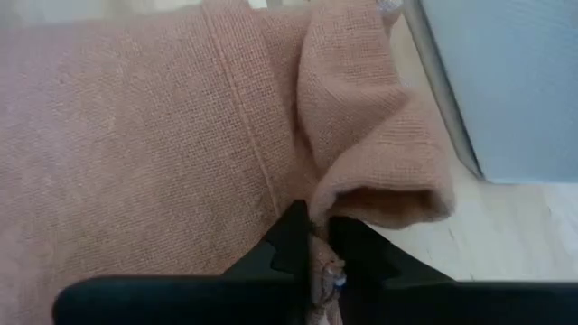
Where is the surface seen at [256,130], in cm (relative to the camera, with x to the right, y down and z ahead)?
(-1.2, -1.2, 10.5)

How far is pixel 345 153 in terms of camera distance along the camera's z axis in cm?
9.6

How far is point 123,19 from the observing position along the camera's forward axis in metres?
0.112

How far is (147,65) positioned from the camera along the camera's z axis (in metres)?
0.108

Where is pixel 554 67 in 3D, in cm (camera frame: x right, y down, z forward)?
(7.8, -2.8, 8.5)

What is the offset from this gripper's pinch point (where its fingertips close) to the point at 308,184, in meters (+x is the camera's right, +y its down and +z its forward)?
(-0.003, -0.011, 0.002)

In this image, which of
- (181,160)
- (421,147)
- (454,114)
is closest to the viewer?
(421,147)

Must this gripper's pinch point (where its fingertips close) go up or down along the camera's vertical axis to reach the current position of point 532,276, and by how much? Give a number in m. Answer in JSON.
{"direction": "down", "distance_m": 0.031}

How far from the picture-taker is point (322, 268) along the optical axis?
82mm

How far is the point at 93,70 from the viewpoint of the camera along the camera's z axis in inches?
4.26

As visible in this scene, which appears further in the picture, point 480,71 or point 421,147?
point 480,71

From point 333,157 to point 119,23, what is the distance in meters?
0.096

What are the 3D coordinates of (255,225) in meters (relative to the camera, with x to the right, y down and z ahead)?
(-0.013, 0.023, 0.108)

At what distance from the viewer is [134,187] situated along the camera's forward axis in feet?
0.344

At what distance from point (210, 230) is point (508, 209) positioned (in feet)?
0.422

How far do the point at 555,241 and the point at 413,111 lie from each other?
103 millimetres

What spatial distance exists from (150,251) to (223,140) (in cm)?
4.8

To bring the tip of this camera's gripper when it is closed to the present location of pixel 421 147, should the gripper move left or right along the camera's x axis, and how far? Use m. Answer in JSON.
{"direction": "right", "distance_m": 0.028}

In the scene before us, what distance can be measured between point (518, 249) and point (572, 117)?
6.9cm

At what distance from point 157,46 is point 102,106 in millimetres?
30

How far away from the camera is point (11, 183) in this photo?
106mm

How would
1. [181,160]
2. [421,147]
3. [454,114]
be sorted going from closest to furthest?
1. [421,147]
2. [181,160]
3. [454,114]

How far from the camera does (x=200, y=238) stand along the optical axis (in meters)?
0.106

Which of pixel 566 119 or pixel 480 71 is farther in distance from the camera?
pixel 480 71

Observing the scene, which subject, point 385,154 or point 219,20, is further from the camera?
point 219,20

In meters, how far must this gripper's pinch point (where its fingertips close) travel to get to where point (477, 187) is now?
0.077

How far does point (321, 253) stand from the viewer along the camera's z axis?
0.084m
